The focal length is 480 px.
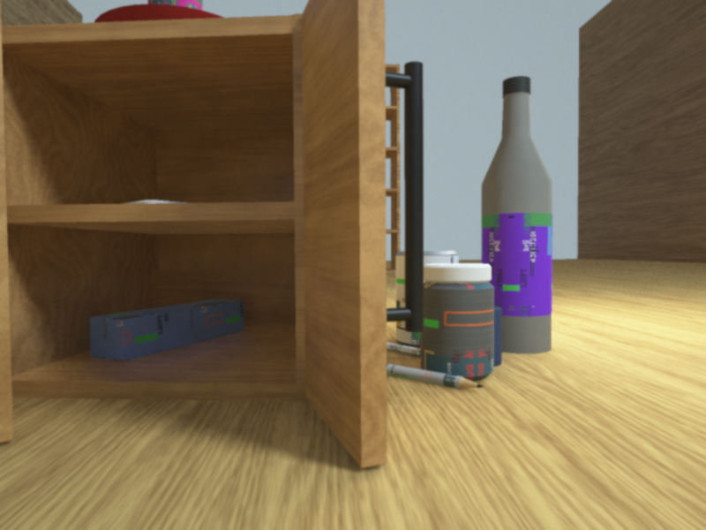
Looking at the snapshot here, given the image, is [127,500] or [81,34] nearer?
[127,500]

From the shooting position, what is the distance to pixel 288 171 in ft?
2.024

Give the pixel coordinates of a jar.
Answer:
(458, 321)

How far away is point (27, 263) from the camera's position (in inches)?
15.71

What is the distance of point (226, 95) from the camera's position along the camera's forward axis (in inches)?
19.13

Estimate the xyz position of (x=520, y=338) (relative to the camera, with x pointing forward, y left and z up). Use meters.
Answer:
(0.511, -0.178, -0.079)

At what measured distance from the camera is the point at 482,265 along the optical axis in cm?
40.5

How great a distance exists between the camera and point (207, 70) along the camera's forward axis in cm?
41.7

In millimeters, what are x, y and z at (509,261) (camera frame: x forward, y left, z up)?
(512, -168, 3)

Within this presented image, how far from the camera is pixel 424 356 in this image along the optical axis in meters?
0.420

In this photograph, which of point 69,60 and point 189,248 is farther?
point 189,248

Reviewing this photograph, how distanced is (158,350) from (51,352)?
8.9 cm

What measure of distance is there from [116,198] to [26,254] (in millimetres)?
149

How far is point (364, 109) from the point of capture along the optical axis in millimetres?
235

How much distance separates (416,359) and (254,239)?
0.267 metres

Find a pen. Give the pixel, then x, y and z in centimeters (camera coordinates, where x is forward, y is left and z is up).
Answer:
(431, 377), at (39.5, -6.4, -9.3)

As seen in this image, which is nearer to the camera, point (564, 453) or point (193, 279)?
point (564, 453)

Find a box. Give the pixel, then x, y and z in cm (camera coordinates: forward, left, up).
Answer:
(163, 328), at (47.3, 18.7, -6.2)

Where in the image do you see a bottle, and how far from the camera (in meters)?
[519,228], 0.508 meters

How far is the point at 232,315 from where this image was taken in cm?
57.2

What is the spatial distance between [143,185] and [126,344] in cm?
24.0
